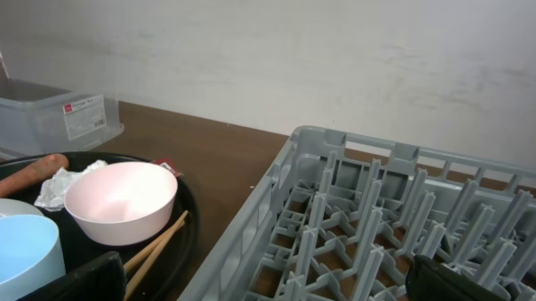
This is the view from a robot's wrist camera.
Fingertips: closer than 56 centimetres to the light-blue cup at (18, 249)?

yes

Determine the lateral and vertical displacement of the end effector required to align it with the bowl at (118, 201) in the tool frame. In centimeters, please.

left 18.7 centimetres, down 13.3 centimetres

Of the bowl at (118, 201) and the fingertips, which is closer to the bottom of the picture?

the fingertips

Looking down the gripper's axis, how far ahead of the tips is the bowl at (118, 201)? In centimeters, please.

around 24.9 centimetres

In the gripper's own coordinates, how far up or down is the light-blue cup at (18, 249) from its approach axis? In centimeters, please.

down 9.5 centimetres

